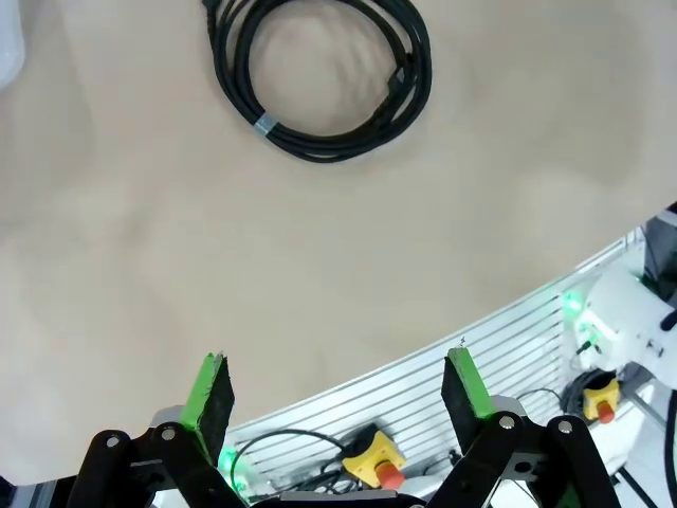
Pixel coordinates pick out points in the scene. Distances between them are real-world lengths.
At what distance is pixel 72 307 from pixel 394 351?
0.984ft

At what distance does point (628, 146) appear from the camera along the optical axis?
33.1 centimetres

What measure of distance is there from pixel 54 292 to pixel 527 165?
1.429 feet

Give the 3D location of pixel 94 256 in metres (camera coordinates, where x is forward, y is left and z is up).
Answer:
(0.266, 0.195, 0.004)

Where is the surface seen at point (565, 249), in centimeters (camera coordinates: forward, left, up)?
(35.8, -24.2, 1.3)

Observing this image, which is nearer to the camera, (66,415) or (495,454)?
(495,454)

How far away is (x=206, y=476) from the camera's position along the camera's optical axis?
3.02 inches

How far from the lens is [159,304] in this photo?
0.293 m

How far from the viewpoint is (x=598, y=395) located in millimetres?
648

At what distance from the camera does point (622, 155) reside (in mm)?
333

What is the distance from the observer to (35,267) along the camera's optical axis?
10.07 inches

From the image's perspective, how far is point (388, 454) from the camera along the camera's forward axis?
55.3 centimetres

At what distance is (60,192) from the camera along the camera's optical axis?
241 mm

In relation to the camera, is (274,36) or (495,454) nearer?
(495,454)

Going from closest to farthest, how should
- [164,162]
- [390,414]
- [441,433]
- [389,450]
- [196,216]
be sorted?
[164,162] < [196,216] < [389,450] < [390,414] < [441,433]

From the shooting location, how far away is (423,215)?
1.020 feet

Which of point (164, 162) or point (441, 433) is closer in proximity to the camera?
point (164, 162)

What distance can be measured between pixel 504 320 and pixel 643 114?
37.4 cm

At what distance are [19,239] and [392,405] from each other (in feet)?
1.833

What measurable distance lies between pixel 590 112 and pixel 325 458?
639 millimetres

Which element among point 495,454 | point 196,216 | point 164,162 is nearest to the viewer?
point 495,454

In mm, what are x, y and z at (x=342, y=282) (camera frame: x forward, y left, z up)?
(318, -4, -17)

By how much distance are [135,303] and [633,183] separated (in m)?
0.536
